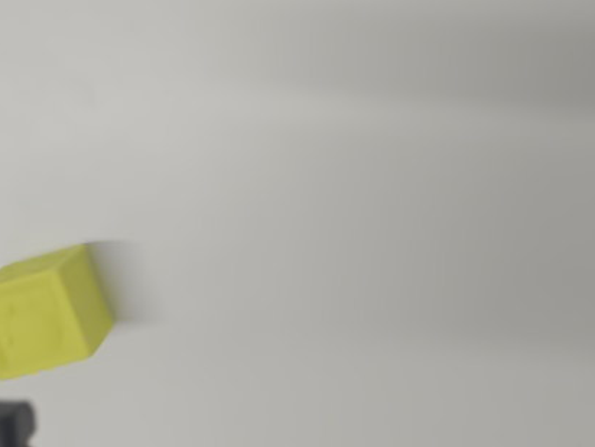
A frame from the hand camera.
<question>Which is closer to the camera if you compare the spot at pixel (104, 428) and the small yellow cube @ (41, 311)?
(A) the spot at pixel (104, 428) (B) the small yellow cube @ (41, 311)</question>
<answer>(B)</answer>
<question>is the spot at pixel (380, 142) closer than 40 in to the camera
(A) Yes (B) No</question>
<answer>(A)</answer>
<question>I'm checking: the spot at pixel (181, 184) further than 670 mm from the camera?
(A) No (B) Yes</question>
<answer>(A)</answer>
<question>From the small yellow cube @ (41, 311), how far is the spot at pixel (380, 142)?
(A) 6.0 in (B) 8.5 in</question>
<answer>(B)</answer>
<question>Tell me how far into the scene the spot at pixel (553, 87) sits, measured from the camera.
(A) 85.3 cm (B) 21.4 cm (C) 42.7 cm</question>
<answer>(C)</answer>
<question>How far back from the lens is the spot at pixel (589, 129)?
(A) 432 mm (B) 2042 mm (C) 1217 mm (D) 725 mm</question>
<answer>(A)</answer>
